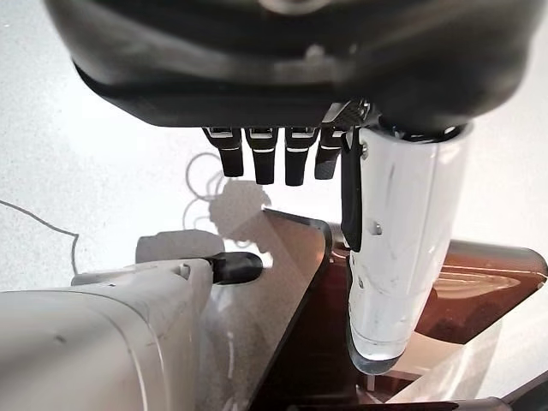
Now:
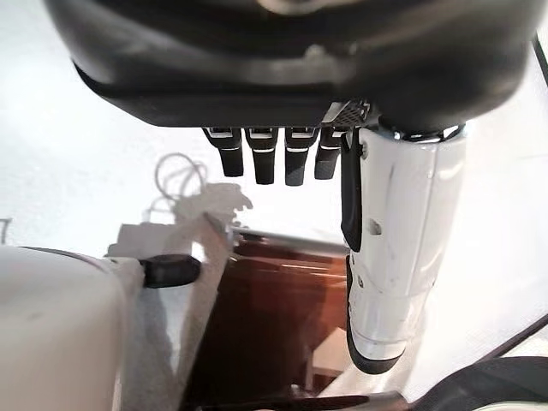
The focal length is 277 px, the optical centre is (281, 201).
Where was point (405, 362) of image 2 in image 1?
[477, 365]
